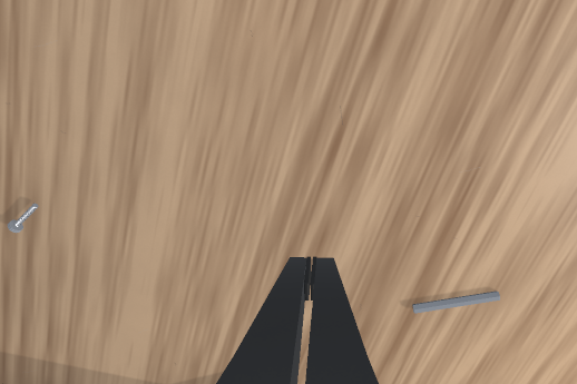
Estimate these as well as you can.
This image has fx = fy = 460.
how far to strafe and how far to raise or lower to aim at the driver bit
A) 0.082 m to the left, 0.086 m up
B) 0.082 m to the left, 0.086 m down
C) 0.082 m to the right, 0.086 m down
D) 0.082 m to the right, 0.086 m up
C) 0.082 m to the right, 0.086 m down

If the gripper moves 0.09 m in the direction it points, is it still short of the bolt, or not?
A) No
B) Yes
A) No

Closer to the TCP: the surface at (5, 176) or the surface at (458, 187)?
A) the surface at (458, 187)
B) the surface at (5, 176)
A) the surface at (458, 187)

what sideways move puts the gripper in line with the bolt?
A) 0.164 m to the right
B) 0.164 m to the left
B) 0.164 m to the left

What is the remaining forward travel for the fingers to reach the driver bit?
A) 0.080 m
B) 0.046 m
A) 0.080 m

